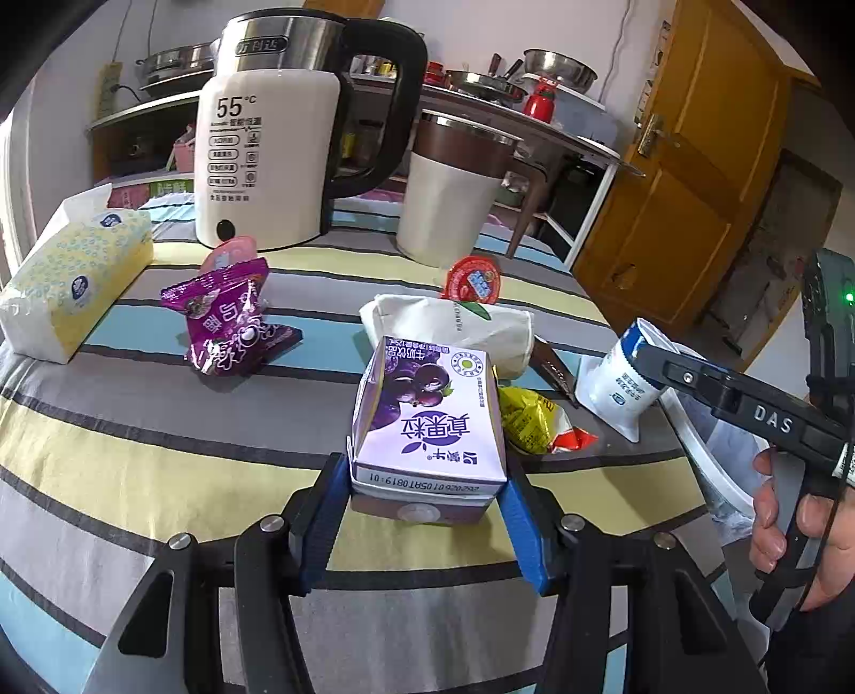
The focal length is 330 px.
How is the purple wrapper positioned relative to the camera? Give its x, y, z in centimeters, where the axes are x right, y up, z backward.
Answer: (-9.3, 1.9, -13.7)
